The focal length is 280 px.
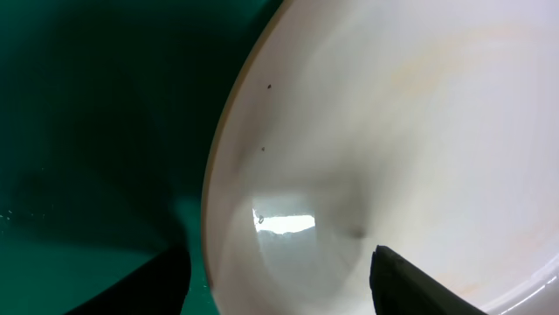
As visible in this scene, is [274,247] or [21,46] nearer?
[21,46]

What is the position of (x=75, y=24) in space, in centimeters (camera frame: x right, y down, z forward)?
(-5.0, -3.3, 6.8)

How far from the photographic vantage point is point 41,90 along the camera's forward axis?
2.91 inches

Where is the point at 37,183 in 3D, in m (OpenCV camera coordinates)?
(-0.071, 0.007, 0.082)

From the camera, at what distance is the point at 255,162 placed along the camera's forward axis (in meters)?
0.09

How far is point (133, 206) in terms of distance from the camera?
8.9cm

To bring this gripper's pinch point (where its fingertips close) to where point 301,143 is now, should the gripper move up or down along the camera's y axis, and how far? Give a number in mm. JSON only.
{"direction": "up", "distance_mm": 38}

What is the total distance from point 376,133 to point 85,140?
0.09 m

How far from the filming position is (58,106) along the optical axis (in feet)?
0.25

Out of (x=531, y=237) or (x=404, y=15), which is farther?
(x=531, y=237)

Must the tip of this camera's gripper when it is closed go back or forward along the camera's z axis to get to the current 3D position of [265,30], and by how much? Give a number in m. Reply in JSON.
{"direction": "back", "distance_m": 0.020}

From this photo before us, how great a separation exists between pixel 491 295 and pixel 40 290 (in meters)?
0.19

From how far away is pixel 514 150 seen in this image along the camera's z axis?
106 mm

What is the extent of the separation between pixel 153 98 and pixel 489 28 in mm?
103

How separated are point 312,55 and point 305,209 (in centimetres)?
5.2

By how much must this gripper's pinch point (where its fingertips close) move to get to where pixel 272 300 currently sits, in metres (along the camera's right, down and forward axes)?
(-0.002, 0.022, 0.015)

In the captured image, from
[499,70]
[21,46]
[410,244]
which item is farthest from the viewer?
[410,244]

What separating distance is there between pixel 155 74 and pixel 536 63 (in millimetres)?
121

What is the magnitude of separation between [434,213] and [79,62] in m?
0.13

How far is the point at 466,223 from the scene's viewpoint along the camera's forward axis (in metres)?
0.12

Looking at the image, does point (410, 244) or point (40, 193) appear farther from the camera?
point (410, 244)

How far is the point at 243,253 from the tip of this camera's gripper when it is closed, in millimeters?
13

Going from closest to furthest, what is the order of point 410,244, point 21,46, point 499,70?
point 21,46 < point 499,70 < point 410,244

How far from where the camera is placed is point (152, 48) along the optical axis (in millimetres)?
74

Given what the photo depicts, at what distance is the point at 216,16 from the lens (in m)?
0.07

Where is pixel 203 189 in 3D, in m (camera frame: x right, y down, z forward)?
(-0.024, 0.010, 0.087)

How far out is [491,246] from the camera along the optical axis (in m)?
0.12
